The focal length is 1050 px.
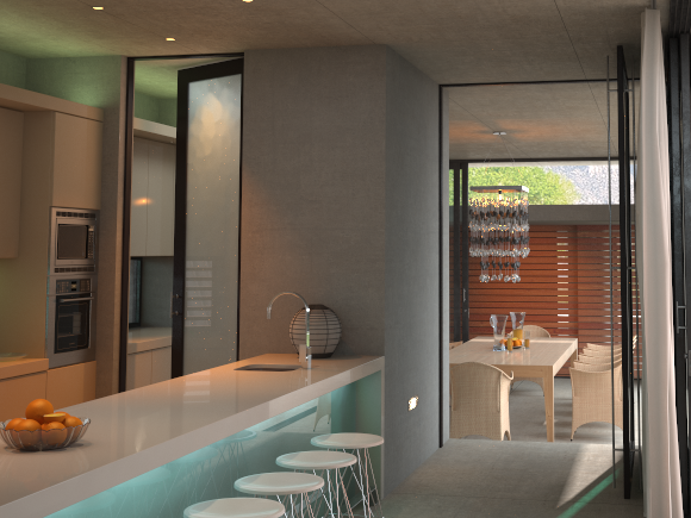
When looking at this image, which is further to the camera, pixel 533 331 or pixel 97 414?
pixel 533 331

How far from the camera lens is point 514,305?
19375mm

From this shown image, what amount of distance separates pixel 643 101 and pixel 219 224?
327 cm

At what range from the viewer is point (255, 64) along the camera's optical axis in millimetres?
7165

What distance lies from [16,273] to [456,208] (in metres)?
9.70

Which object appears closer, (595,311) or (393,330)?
(393,330)

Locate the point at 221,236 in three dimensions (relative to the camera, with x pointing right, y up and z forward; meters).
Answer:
(-0.88, 0.17, 7.62)

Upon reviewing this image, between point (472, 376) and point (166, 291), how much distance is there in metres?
2.87

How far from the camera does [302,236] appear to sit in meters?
7.08

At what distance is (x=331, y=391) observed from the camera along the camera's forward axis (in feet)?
19.1

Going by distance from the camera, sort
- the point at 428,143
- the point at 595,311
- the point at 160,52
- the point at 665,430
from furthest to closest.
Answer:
the point at 595,311, the point at 428,143, the point at 160,52, the point at 665,430

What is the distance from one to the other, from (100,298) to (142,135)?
1524 mm

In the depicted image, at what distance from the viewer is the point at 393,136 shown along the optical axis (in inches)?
280

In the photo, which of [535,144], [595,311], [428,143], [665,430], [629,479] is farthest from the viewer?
[595,311]

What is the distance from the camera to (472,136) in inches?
495

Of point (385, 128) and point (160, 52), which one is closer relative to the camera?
point (385, 128)

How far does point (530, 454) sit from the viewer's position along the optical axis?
8.29 metres

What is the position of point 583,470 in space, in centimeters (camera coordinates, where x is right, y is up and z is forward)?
(171, -152, 765)

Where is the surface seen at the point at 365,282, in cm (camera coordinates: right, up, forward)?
(13, -15, 695)

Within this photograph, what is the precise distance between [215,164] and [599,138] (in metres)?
6.52

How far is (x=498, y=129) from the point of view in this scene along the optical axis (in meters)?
11.8

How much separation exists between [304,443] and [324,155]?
6.63 ft

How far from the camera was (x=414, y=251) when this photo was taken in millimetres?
7725
